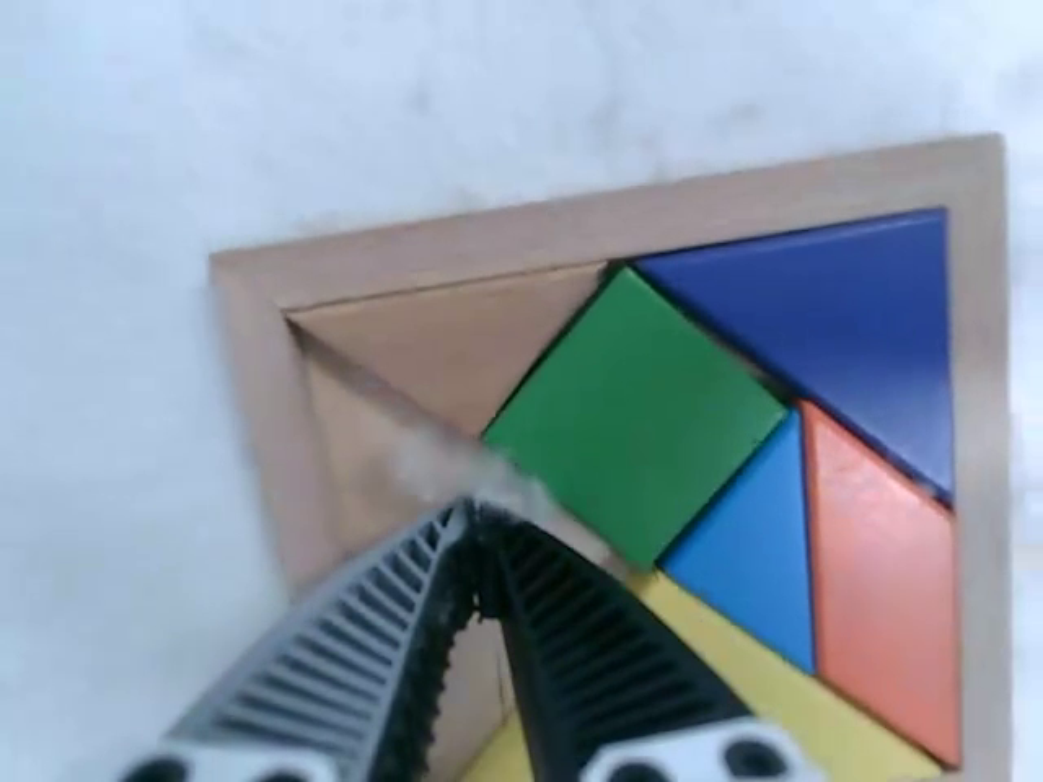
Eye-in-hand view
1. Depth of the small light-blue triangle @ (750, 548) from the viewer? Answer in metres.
Estimated at 0.114m.
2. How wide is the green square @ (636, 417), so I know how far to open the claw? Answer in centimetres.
The green square @ (636, 417): about 3.3cm.
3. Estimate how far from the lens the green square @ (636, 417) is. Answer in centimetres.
Estimated at 10.7cm.
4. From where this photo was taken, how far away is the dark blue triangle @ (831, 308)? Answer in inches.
Estimated at 4.1in.
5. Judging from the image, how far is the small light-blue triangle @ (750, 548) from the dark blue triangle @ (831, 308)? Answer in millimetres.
Estimated: 38mm.
